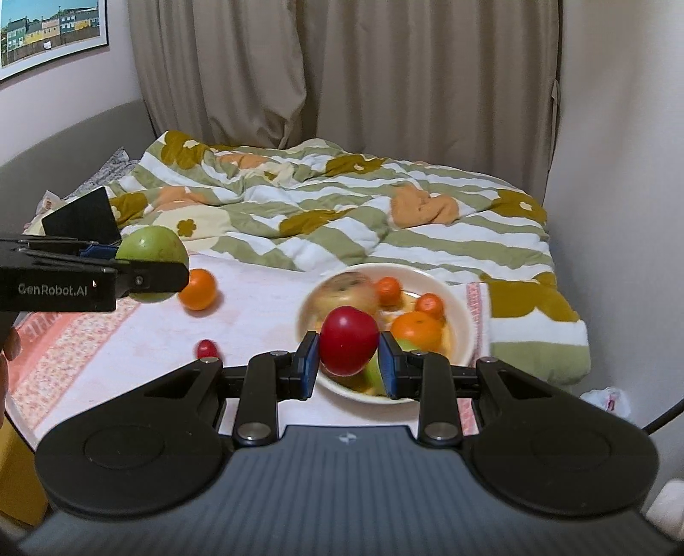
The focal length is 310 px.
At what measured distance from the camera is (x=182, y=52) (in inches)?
48.85

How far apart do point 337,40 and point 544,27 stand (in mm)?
888

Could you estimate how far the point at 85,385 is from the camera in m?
0.28

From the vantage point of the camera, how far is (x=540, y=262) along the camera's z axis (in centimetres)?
71.8

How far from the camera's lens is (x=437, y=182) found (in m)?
1.13

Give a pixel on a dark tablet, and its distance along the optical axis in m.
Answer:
(81, 220), 0.820 m

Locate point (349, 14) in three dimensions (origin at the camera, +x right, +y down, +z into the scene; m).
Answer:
(0.015, -1.066, 1.065)

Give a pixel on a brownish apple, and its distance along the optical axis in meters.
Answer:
[344, 290], 0.333 meters

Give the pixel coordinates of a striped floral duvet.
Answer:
(342,214)

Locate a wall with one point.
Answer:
(620, 170)

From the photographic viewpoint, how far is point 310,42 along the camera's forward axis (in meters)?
1.18

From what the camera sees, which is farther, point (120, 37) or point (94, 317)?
point (120, 37)

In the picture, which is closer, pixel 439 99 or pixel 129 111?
pixel 439 99

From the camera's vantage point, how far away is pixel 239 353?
0.35 meters

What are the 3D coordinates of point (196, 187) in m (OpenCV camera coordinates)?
(-0.546, -0.273, 1.052)

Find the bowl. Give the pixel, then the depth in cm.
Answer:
[464, 318], 34.3 cm

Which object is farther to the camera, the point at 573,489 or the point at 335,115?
the point at 335,115

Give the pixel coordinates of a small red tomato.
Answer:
(206, 349)

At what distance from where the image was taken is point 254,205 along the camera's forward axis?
1.00 meters

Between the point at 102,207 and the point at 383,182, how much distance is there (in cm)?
101.2

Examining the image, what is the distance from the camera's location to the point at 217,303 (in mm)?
412

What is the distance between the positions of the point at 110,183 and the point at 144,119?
2.189 feet

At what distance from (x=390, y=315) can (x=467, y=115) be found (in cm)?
119.7
